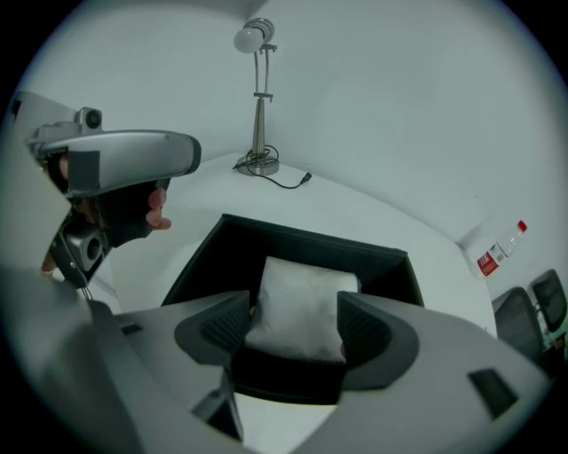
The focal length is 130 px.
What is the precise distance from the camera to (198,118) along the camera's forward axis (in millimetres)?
406

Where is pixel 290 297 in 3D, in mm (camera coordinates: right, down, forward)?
(3, 56, 98)

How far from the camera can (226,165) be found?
1.579ft

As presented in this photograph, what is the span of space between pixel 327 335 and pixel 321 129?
531 mm

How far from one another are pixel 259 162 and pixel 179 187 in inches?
10.63

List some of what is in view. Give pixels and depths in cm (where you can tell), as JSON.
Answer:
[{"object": "box", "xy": [303, 242]}, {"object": "tissue pack", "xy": [303, 306], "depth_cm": 9.5}]

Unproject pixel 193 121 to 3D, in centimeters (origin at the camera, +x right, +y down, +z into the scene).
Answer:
(-38.2, -42.7, 39.9)

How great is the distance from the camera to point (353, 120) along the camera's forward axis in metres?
0.33

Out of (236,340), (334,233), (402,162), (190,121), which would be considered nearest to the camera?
(236,340)

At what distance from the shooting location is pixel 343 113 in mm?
330

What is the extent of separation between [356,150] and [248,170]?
35.6 centimetres

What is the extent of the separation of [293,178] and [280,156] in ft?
0.63

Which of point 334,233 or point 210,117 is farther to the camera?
point 210,117

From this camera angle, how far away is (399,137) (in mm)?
275

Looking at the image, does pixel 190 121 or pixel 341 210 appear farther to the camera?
pixel 190 121

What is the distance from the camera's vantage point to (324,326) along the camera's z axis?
0.285 ft

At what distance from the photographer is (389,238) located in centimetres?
27.3

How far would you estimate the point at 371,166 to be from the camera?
1.218ft
